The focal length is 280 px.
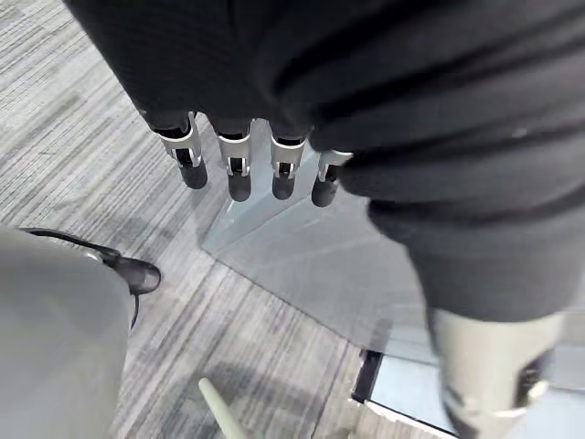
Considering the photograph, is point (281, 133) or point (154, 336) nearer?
point (281, 133)

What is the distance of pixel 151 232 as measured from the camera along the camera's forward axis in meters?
0.580

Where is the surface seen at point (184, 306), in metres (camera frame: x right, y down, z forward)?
(-0.242, 0.167, 0.581)

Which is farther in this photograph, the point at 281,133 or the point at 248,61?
the point at 281,133

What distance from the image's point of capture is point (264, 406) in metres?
0.613

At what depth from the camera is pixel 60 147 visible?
21.59 inches

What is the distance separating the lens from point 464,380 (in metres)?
0.140

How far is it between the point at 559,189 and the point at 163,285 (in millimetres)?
628

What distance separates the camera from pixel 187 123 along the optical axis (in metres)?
0.117

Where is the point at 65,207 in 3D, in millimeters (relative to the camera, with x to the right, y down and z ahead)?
(-449, -39, 530)

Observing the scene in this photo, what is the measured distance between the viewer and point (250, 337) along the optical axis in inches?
24.78

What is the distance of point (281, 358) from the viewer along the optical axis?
65.4cm

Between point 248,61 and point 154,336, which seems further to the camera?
point 154,336

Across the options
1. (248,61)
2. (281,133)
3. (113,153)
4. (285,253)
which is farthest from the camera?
(113,153)

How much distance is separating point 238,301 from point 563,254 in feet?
2.045

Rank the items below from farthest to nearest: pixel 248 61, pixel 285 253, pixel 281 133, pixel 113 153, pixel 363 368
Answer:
pixel 363 368 > pixel 113 153 > pixel 285 253 > pixel 281 133 > pixel 248 61

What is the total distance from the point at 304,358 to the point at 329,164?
64.2 cm

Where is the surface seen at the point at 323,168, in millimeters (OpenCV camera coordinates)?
(12, -31, 145)

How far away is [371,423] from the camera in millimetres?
717

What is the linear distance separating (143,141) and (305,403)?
0.708 metres

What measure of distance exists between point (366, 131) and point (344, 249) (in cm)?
30.8

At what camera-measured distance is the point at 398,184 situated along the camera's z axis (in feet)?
0.214

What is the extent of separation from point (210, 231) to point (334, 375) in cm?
47.4
